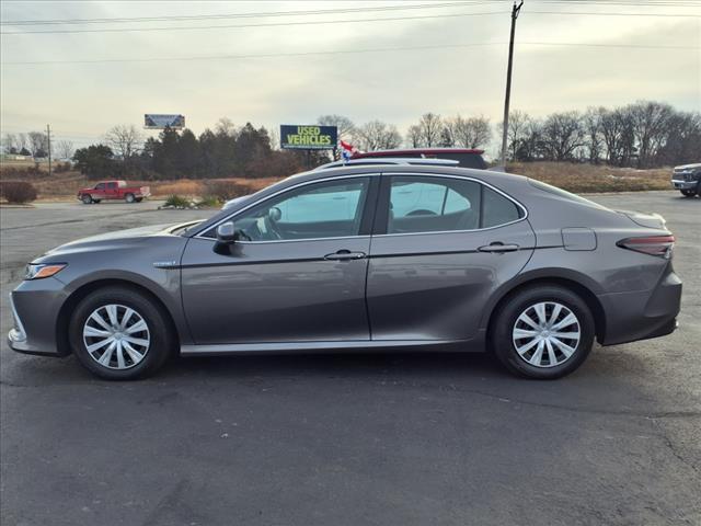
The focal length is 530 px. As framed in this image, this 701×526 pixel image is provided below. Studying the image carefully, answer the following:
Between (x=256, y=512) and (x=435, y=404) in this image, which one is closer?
(x=256, y=512)

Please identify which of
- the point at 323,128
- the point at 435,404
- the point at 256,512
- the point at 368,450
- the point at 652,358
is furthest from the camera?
the point at 323,128

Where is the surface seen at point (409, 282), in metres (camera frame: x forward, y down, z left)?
(3.90, 0.14, -0.43)

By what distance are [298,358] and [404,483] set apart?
1.99 m

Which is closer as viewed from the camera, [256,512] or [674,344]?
[256,512]

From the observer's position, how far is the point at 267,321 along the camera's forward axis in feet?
13.1

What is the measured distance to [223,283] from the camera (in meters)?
3.96

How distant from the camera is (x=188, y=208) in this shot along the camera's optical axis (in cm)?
2886

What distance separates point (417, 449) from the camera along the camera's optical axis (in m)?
3.04

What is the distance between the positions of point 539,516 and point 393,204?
232 cm

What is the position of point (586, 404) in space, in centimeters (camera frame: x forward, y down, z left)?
(359, 96, -159)

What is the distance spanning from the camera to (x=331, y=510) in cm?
253

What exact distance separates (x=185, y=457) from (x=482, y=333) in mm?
2225

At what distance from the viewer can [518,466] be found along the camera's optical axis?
2.87 metres

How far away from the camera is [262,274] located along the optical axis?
393 cm

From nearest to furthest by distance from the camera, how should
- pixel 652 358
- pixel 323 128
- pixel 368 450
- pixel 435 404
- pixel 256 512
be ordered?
pixel 256 512 → pixel 368 450 → pixel 435 404 → pixel 652 358 → pixel 323 128

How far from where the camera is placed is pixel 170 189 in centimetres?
5625

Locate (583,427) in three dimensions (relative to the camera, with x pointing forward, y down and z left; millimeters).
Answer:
(3273, 1015, -1433)

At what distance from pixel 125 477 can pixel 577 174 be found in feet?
158

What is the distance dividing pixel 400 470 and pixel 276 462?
2.25ft

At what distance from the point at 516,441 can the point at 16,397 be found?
3523 millimetres

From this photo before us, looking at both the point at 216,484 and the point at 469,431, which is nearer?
the point at 216,484

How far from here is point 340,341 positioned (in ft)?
13.2
